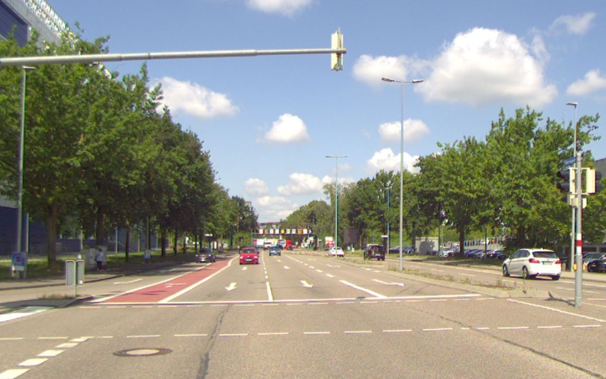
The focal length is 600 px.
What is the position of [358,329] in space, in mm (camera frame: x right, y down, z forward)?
(1038, 2474, 10911)

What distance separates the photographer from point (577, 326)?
10.8 m

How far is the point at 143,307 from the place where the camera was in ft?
52.4

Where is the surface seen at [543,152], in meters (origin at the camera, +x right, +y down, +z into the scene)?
(18.36, -2.69, 45.24)

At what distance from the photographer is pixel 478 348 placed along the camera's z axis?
28.8 ft

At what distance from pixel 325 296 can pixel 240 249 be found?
37156mm

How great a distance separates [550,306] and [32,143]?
108 ft

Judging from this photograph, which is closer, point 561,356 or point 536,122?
point 561,356

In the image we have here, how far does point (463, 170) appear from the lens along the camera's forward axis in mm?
48027

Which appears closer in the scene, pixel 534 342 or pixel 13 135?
pixel 534 342

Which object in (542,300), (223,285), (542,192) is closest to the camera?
(542,300)

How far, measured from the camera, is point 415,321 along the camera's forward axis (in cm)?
1181

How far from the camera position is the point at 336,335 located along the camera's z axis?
10454 millimetres

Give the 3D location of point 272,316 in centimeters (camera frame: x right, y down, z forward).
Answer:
(-69, 274, 1342)

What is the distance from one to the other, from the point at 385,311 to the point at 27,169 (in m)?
29.7

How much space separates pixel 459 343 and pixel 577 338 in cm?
207

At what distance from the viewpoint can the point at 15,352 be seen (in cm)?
910

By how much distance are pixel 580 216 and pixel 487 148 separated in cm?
907

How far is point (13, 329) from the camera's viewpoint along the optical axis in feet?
39.3

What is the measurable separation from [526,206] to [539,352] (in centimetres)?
3590

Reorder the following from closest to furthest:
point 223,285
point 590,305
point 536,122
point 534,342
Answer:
point 534,342
point 590,305
point 223,285
point 536,122

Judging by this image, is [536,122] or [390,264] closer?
[390,264]

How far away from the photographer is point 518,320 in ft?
38.7
